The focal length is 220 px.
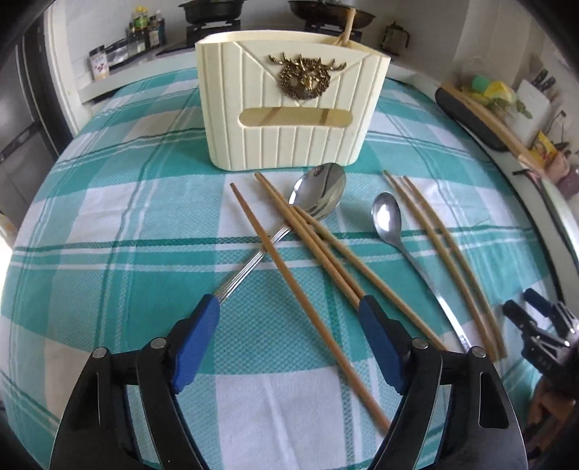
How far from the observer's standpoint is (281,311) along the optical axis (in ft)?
0.462

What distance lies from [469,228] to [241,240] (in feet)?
0.827

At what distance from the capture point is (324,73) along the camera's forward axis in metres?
0.131

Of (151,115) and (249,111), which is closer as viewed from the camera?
(249,111)

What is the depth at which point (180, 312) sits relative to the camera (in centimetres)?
13.3

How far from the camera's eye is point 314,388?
0.114 meters

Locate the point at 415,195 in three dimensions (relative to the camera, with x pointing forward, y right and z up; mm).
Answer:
(214, 140, 49)

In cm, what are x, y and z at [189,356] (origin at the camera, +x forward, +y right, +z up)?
(7.1, -3.7, -4.5)

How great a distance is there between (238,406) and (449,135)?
0.532m

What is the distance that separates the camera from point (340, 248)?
0.540ft

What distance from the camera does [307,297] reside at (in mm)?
147

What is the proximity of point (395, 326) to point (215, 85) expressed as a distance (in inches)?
7.36

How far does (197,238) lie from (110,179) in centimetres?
15.7

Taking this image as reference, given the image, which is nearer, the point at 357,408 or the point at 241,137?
the point at 357,408

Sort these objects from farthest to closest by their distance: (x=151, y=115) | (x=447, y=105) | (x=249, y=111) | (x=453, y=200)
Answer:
(x=447, y=105) → (x=151, y=115) → (x=453, y=200) → (x=249, y=111)

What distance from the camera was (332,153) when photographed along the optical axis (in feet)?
0.671

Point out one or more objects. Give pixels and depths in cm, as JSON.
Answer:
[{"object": "big spoon", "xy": [318, 193], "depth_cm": 17.8}, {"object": "cream holder", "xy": [293, 108], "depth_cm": 15.9}]

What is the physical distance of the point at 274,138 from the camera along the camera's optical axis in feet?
0.592
